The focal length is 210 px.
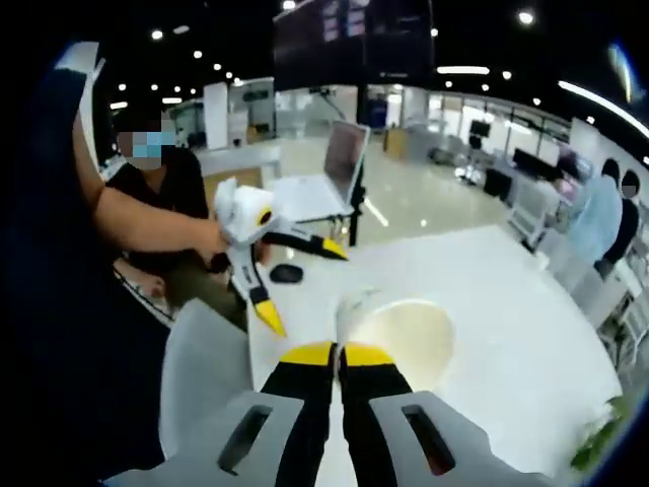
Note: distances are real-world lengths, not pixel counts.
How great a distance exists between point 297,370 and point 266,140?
715.3 centimetres

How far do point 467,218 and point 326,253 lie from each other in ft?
10.975

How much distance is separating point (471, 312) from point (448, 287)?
0.363 ft

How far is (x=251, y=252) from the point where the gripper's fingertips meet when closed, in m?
0.204

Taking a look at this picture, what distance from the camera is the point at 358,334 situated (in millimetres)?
108

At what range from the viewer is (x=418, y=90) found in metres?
4.419

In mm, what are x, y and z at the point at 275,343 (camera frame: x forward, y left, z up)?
(437, 131, -215)

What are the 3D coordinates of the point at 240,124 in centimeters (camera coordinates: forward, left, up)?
(553.4, 293.4, 387.9)

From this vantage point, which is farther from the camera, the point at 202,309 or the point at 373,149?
the point at 373,149

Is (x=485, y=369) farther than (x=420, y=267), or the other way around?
(x=420, y=267)

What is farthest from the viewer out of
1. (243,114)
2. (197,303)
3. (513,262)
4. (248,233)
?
(243,114)

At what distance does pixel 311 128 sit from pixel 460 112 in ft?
14.680

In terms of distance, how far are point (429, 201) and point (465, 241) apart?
2777mm

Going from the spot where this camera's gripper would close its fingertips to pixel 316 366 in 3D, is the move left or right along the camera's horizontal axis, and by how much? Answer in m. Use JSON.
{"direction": "left", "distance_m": 0.019}

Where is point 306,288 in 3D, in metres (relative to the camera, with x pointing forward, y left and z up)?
(0.575, 0.074, -0.112)

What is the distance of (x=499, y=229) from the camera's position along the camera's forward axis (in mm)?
896

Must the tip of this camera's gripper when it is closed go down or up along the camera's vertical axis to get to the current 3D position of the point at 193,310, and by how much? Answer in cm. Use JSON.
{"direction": "down", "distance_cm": 6.4}

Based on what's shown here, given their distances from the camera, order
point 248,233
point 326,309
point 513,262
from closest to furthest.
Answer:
point 248,233 < point 326,309 < point 513,262

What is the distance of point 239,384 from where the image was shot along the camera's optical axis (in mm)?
353

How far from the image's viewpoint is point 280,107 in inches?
211.90

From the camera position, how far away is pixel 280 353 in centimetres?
41.8

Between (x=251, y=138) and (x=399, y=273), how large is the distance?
695.0 cm

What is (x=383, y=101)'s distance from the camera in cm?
495.1

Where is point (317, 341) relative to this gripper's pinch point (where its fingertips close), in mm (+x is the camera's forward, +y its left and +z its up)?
(322, 47, -155)

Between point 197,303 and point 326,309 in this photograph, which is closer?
point 197,303

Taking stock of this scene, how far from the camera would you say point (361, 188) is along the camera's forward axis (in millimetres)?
748

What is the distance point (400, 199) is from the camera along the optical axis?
322.5 centimetres
